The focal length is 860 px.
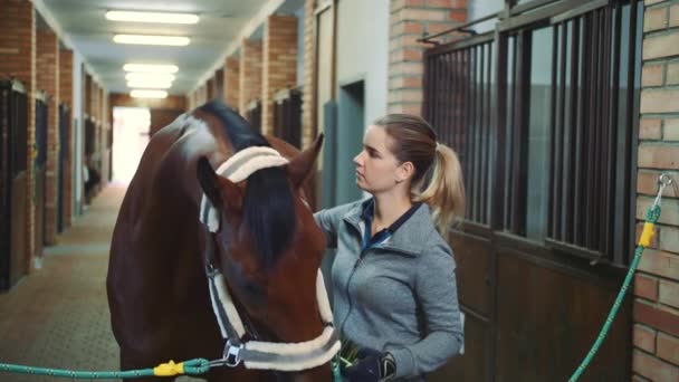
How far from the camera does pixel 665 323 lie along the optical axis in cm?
246

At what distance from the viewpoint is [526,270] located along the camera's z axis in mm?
3479

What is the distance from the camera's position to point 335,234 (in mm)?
2465

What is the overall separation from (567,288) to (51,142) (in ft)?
28.2

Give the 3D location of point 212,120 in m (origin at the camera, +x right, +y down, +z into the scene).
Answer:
(-0.33, -0.18, 2.23)

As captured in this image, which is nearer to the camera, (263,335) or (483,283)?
(263,335)

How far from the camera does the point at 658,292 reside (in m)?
2.49

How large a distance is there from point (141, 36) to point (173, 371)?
11.1 metres

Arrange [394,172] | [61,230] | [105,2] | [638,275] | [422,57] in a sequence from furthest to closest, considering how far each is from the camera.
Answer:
[61,230] → [105,2] → [422,57] → [638,275] → [394,172]

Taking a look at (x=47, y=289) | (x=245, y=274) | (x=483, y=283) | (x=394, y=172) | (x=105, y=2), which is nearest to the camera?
(x=245, y=274)

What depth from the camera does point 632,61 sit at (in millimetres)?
2705

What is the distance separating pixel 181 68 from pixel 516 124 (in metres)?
15.3

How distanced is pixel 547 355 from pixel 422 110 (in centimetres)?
190

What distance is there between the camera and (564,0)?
324cm

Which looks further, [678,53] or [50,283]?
[50,283]

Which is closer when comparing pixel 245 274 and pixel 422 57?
pixel 245 274

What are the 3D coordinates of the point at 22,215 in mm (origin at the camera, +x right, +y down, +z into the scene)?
(-2973, 225, 8055)

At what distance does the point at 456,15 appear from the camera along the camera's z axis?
15.9 ft

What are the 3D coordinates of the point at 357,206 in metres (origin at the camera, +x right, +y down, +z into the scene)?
(0.05, 0.04, 2.33)

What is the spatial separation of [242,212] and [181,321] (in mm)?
787

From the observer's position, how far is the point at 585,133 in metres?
3.11

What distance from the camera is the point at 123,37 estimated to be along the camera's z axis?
12.6 metres

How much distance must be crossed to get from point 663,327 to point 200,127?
143cm
